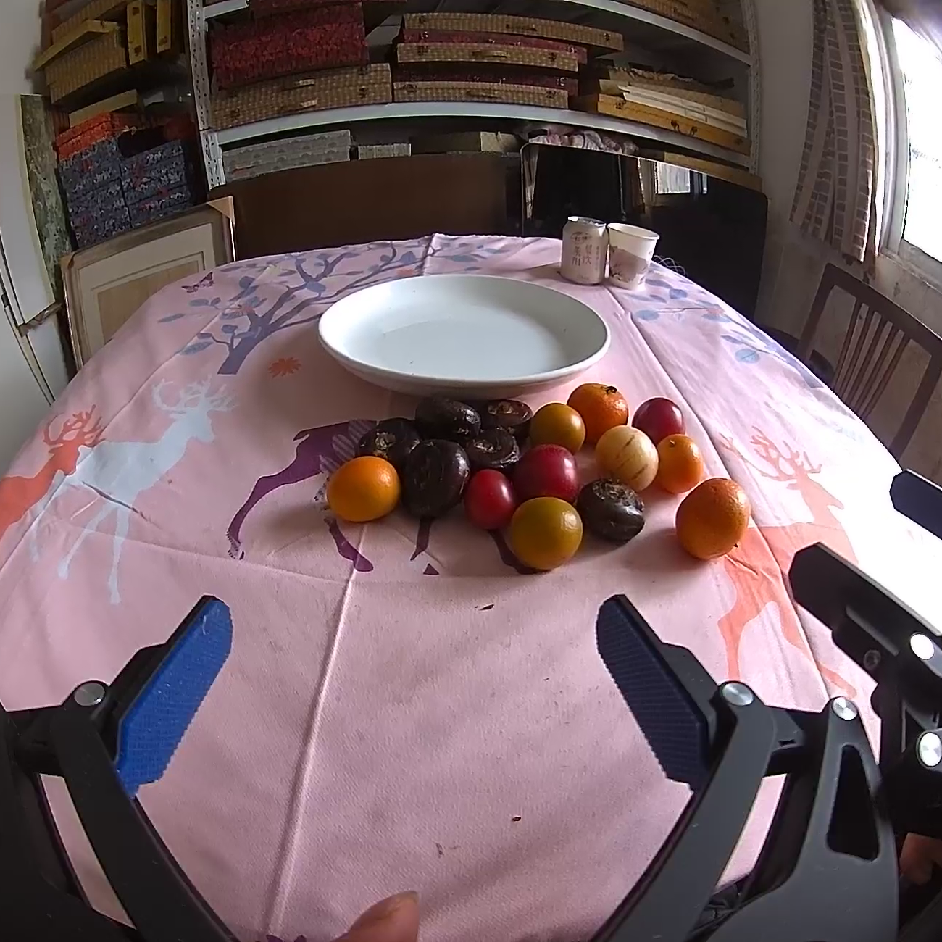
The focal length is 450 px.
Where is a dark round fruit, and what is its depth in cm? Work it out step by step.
Location: (437, 469)
Edge pixels: (436, 440), (436, 516)
Apparent size = 516 - 440 = 76 px
Physical size ~ 4.2 cm
Depth = focal length * physical size / apparent size = 450 * 4.2 / 76 = 24.9 cm
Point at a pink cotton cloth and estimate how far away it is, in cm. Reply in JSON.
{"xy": [412, 717], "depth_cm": 16.4}
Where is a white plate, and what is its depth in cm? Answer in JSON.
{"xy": [469, 335], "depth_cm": 40.5}
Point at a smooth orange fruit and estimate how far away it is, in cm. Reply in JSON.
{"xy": [714, 514], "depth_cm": 19.2}
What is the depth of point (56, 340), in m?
1.117
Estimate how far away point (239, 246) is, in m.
1.145
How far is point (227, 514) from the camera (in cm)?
26.0
